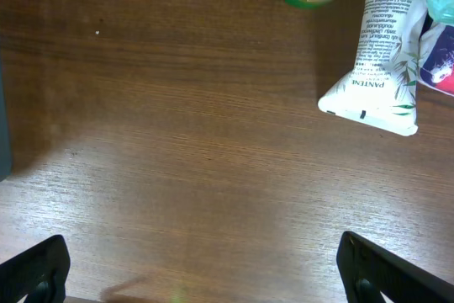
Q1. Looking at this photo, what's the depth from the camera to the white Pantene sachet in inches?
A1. 8.0

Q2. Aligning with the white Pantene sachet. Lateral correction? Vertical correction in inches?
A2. right: 4.9 / up: 0.8

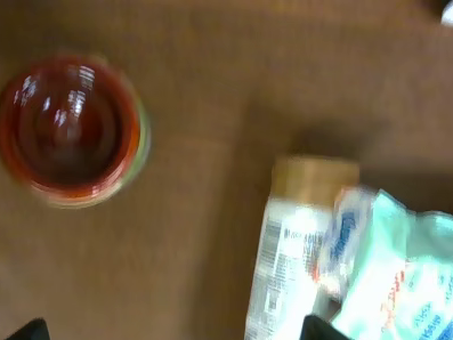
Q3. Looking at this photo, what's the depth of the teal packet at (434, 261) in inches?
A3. 6.8

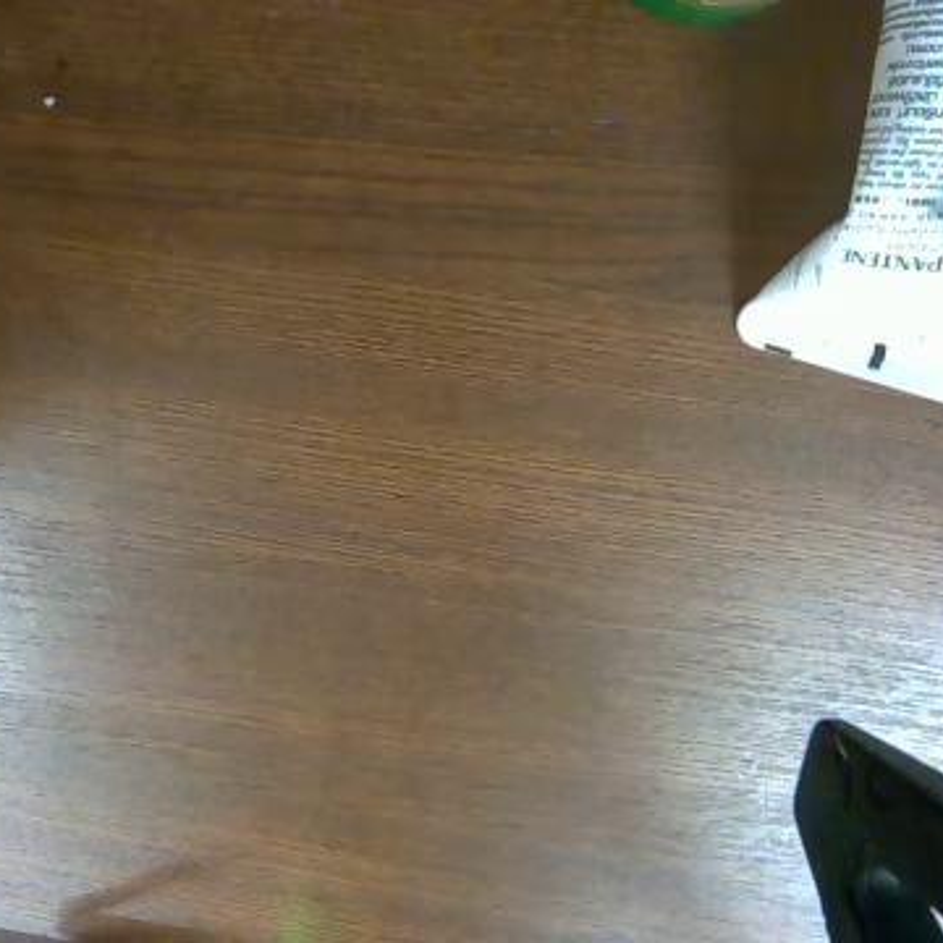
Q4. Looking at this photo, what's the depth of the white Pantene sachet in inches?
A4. 8.0

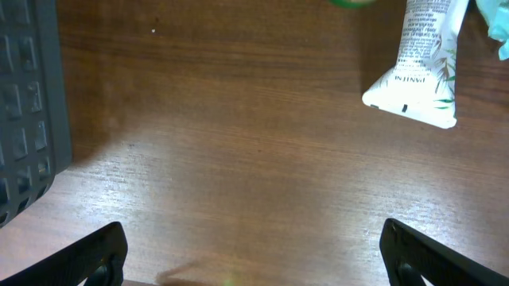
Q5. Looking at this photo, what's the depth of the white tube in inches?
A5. 8.0

